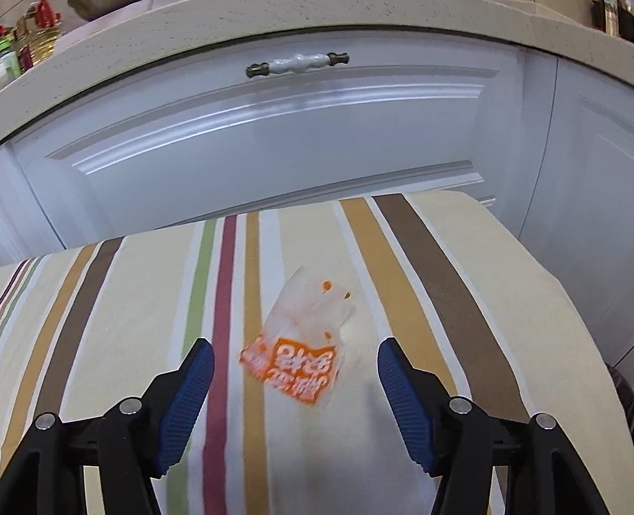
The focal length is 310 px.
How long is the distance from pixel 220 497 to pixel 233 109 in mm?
378

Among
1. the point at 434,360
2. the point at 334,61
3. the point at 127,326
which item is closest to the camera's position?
the point at 434,360

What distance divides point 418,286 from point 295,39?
30.1 centimetres

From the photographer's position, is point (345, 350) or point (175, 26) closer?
point (345, 350)

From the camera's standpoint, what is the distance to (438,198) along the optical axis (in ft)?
0.945

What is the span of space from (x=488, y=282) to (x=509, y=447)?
16.0cm

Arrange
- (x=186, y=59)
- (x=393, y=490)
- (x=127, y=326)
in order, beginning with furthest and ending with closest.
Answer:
(x=186, y=59) > (x=127, y=326) > (x=393, y=490)

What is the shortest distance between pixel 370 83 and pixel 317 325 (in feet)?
1.136

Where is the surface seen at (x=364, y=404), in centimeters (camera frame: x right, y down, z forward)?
(2.5, 7.5, 14.8)

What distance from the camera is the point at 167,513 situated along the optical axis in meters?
0.103

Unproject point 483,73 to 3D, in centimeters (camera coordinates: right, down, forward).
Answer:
(27.1, -29.5, 38.7)

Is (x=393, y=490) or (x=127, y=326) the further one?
(x=127, y=326)

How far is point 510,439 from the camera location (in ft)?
0.211

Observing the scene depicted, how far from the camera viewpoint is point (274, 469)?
12.5cm

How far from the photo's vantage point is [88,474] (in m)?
0.112

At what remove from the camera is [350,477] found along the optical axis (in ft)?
0.391

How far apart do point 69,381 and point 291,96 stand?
0.377 m

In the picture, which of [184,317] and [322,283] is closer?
[322,283]

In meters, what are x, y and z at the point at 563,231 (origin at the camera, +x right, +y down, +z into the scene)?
(0.459, -0.051, 0.450)

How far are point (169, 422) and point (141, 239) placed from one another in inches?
10.36

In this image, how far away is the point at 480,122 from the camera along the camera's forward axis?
44.8 cm

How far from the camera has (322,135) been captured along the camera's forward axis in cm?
39.6

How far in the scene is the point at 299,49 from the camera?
0.309 m
